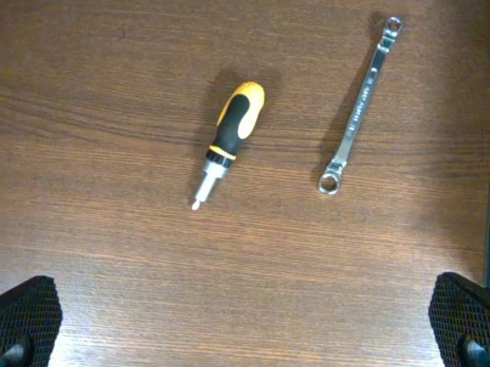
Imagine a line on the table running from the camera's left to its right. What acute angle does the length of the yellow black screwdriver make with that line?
roughly 63 degrees
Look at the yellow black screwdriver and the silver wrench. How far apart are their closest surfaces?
roughly 2.8 inches
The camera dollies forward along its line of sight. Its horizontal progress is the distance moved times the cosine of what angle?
roughly 88 degrees
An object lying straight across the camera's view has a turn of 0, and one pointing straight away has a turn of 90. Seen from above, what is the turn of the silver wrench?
roughly 68 degrees
